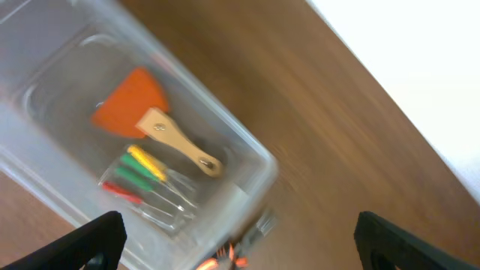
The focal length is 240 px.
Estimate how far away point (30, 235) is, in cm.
31.5
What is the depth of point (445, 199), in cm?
44.3
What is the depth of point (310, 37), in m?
0.410
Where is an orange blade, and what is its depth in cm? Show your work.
Location: (137, 96)
Edges: (111, 132), (157, 83)
Size in pixels = sqrt((157 - 111)^2 + (132 - 83)^2) = 67 px
Physical size ≈ 9.3 cm
Distance from the camera = focal length * physical size / size in pixels = 240 * 9.3 / 67 = 33.3 cm
